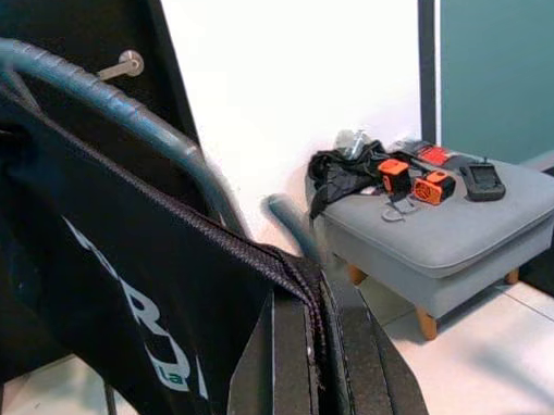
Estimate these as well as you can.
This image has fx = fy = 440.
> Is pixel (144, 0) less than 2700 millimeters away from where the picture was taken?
yes
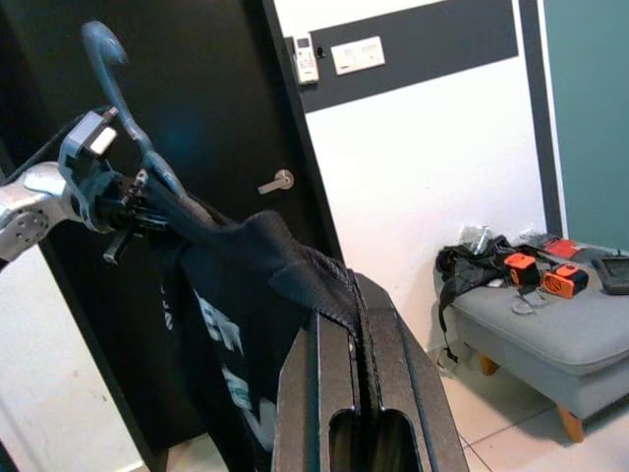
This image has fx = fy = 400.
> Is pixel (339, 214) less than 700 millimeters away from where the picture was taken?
no
